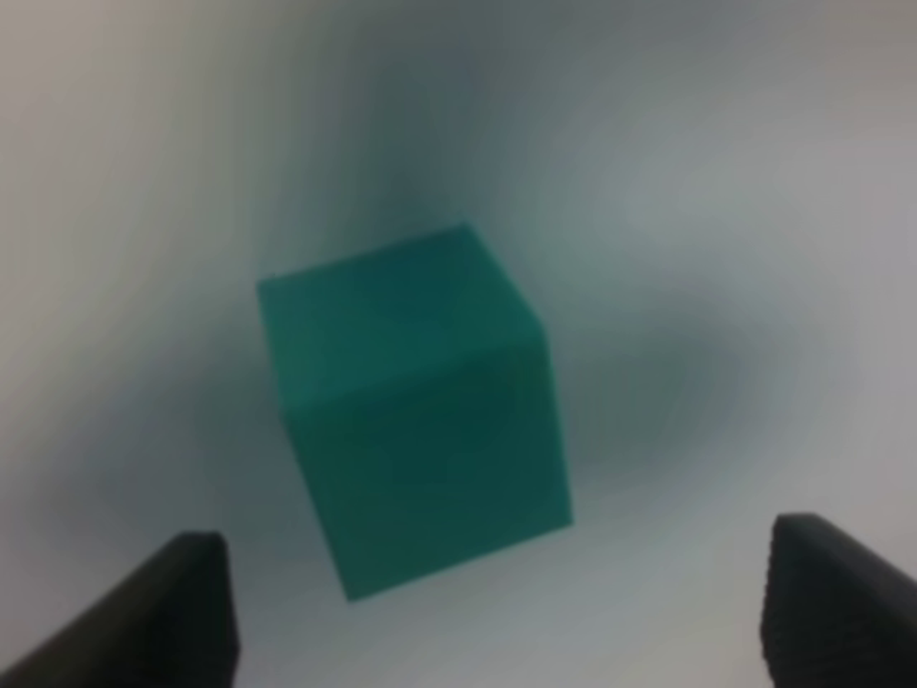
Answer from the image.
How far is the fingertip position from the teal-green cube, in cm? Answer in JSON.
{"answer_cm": 3.7}
